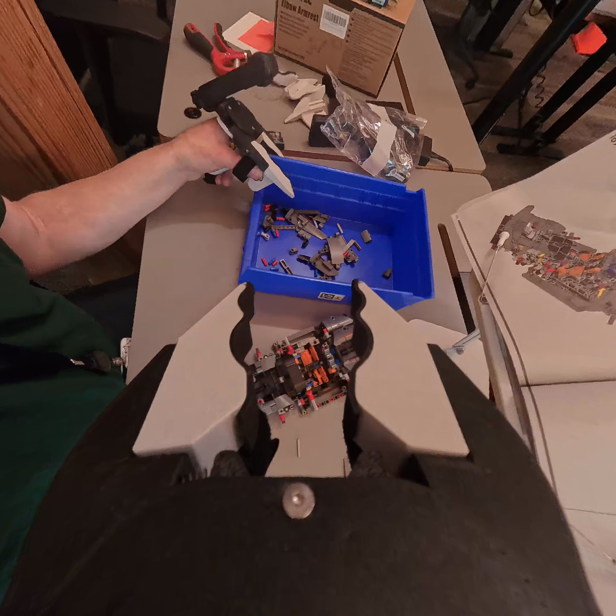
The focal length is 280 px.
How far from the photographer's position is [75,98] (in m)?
0.483

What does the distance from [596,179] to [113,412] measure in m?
0.466

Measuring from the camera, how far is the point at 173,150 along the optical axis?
400 mm

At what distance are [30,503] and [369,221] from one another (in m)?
0.619

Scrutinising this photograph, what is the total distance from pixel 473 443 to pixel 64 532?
0.083 meters

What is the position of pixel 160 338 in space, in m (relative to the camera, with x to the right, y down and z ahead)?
(-0.227, 0.047, 0.414)

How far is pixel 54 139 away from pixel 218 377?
597 millimetres

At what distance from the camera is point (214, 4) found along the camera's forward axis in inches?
28.24

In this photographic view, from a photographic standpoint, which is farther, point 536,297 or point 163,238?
point 163,238

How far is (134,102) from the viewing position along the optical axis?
782mm

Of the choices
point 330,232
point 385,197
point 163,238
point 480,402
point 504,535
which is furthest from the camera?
point 330,232

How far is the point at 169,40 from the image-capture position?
596 millimetres

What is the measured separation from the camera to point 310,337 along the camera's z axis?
45.7cm

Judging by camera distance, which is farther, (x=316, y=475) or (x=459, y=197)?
(x=459, y=197)

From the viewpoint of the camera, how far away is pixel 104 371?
1.182 ft

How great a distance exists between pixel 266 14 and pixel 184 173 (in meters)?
0.676

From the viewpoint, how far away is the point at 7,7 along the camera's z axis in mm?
346

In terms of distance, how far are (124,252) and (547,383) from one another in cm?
87.3

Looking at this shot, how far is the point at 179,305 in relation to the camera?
437 mm

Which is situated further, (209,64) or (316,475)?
(209,64)

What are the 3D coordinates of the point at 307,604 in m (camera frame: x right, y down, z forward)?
(0.000, 0.042, 0.038)

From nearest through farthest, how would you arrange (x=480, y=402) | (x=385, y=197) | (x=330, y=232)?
(x=480, y=402) < (x=385, y=197) < (x=330, y=232)

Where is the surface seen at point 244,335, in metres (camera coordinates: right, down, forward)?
(-0.024, 0.010, 0.103)
